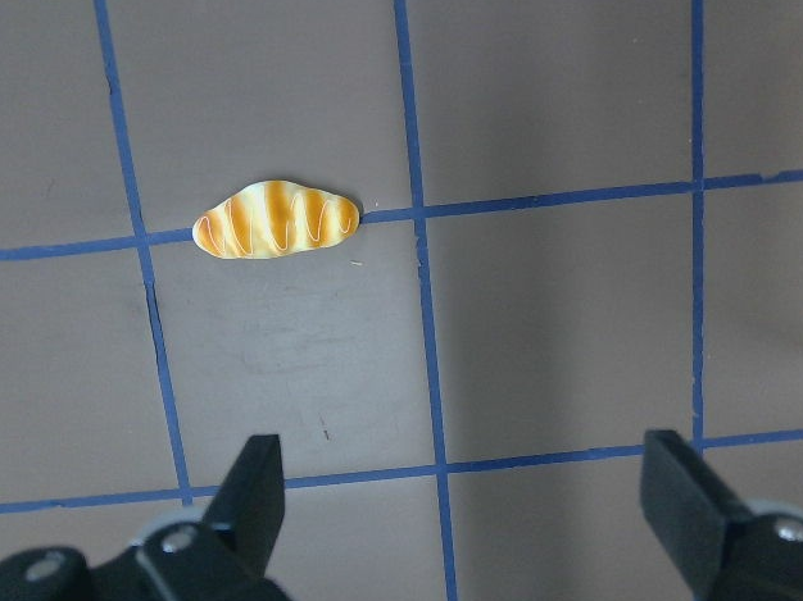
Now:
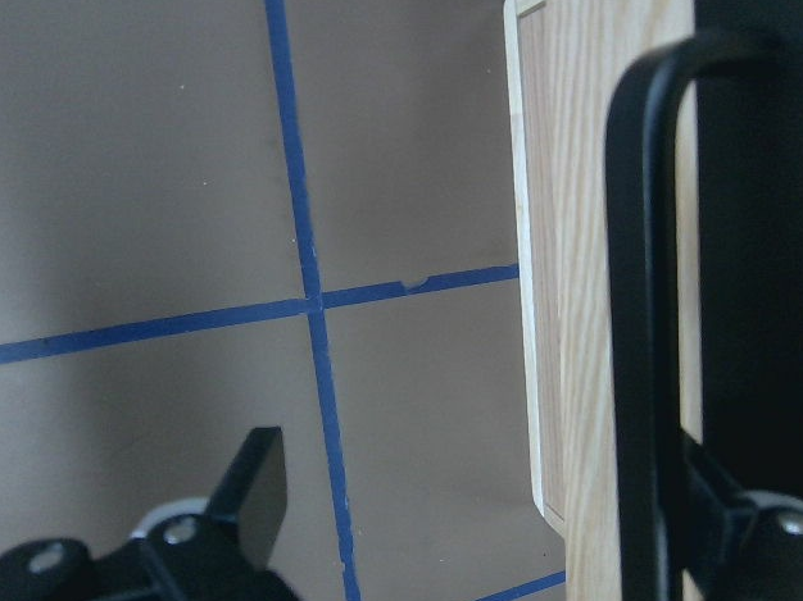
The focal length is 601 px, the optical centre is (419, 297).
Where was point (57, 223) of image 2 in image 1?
[554, 125]
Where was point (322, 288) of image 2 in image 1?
[704, 175]
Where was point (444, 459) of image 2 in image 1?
[776, 311]
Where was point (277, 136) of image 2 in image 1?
[688, 71]
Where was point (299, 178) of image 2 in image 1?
[698, 99]
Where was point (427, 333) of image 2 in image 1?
[774, 214]
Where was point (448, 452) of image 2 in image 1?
[779, 306]
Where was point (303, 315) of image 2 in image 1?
[689, 193]
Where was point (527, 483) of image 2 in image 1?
out of view
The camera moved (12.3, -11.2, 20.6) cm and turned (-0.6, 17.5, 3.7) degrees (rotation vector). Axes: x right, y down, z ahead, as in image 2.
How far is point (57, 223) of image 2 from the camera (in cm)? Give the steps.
Match in image 1: (554, 125)
Lens distortion: small
Without the rotation = (554, 125) rotated by (0.6, -17.5, -3.7) degrees = (357, 119)
Parallax in x = 357 - 57 = 300 px
Pixels from centre = 357 - 419 = -62 px
Depth = (focal length * move right - pixels from centre * move ahead) / parallax = (601 * 12.3 - (-62) * 20.6) / 300 = (7392.3 - (-1277.2)) / 300 = 8669.5 / 300 = 28.9 cm
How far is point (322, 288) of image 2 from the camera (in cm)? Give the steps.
Match in image 1: (704, 175)
Lens distortion: small
Without the rotation = (704, 175) rotated by (0.6, -17.5, -3.7) degrees = (495, 168)
Parallax in x = 495 - 322 = 173 px
Pixels from centre = 495 - 419 = 76 px
Depth = (focal length * move right - pixels from centre * move ahead) / parallax = (601 * 12.3 - 76 * 20.6) / 173 = (7392.3 - 1565.6) / 173 = 5826.7 / 173 = 33.7 cm
